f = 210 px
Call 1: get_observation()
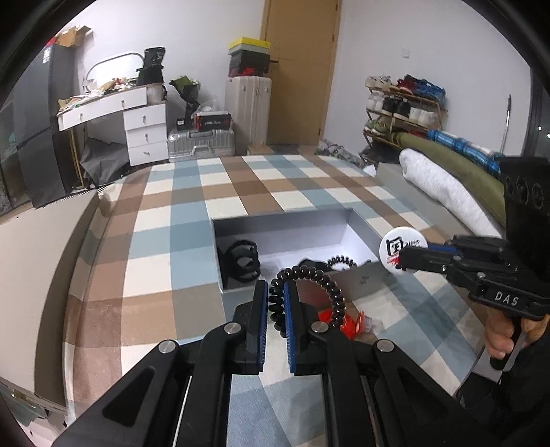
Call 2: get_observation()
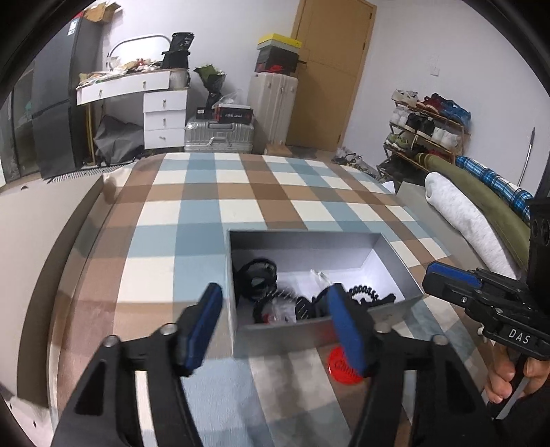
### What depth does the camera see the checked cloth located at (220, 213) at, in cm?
about 31.1 cm

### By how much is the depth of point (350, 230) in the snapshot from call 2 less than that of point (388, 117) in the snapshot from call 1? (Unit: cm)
89.1 cm

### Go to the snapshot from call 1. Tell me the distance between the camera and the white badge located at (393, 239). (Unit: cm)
about 14.8 cm

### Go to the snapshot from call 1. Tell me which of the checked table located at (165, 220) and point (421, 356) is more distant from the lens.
the checked table located at (165, 220)

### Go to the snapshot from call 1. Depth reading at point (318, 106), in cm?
about 209.5 cm

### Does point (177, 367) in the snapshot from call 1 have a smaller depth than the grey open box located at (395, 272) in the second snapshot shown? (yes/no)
yes

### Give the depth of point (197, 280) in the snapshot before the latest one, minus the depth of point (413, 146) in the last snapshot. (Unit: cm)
-104.5 cm

